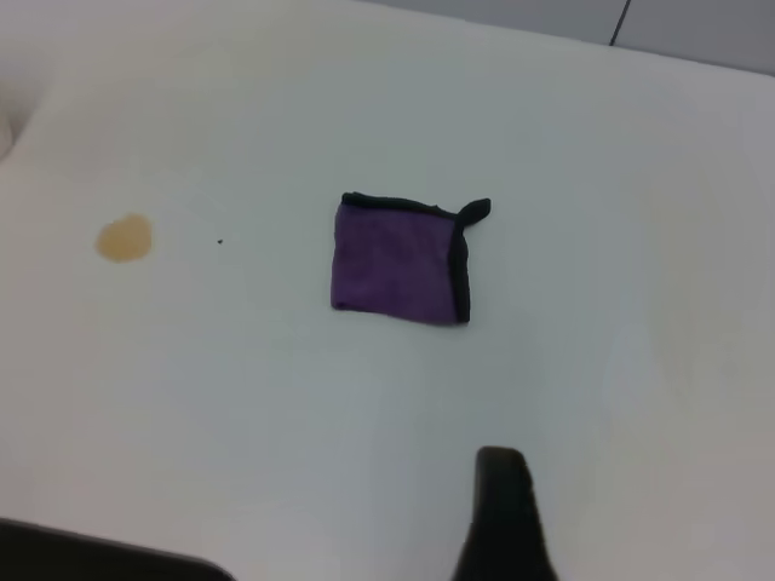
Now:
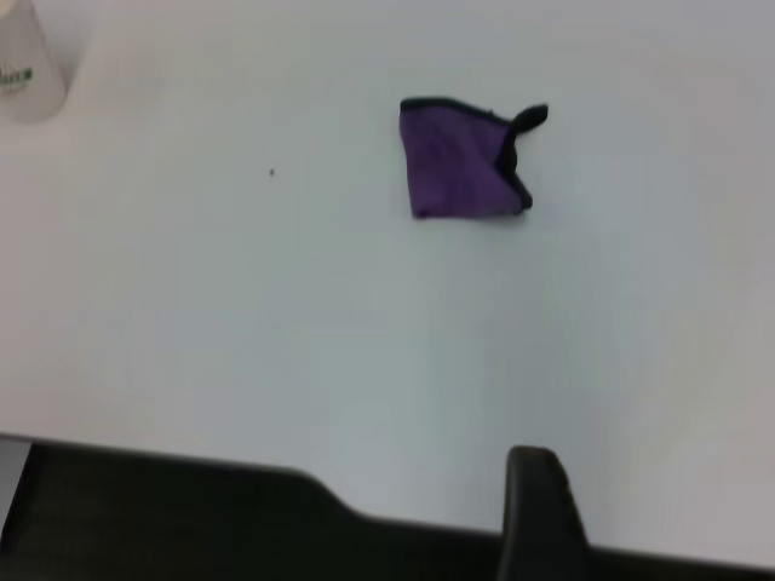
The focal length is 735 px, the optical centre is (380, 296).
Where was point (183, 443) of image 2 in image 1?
[87, 523]
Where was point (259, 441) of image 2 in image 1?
[172, 527]
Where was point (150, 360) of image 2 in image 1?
[63, 427]
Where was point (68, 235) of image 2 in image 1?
out of view
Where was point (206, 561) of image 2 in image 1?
out of view
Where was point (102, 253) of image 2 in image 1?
[26, 306]
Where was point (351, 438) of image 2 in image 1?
[273, 531]
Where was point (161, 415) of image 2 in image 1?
[67, 490]
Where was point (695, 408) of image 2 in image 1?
[634, 524]
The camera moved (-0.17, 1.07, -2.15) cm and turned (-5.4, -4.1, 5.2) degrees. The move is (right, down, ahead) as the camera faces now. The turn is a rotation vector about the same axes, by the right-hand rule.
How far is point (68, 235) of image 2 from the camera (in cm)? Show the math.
In image 1: out of view, so can't triangulate
Depth ≈ 60.5 cm
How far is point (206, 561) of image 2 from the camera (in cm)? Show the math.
In image 1: out of view, so can't triangulate
Depth ≈ 114.4 cm
